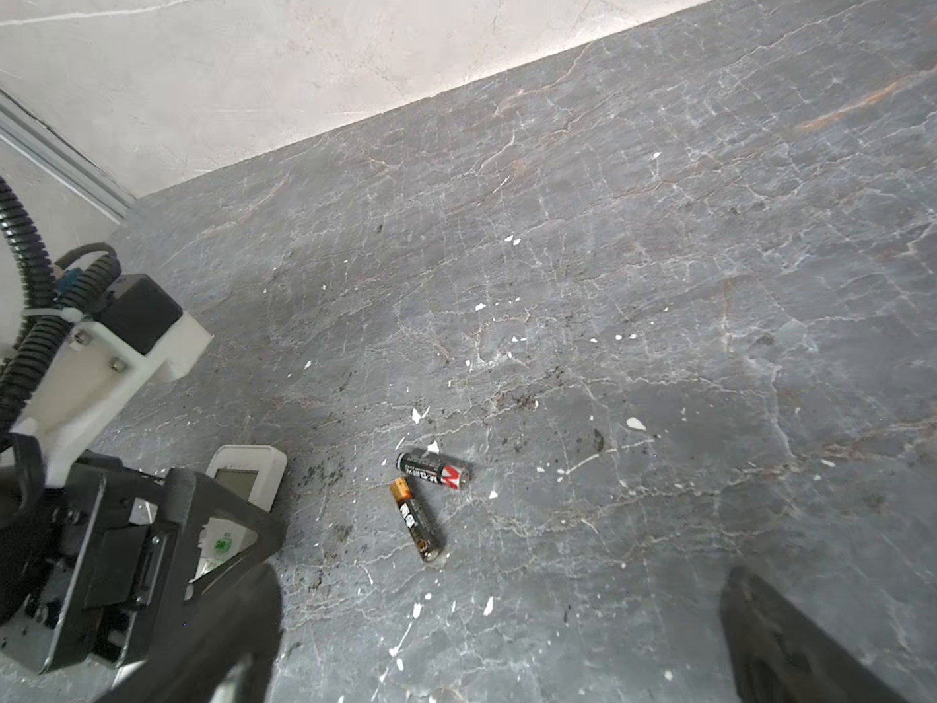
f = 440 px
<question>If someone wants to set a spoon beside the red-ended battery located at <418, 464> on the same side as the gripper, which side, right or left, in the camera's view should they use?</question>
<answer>right</answer>
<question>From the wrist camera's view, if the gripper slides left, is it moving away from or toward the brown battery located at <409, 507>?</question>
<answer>toward</answer>
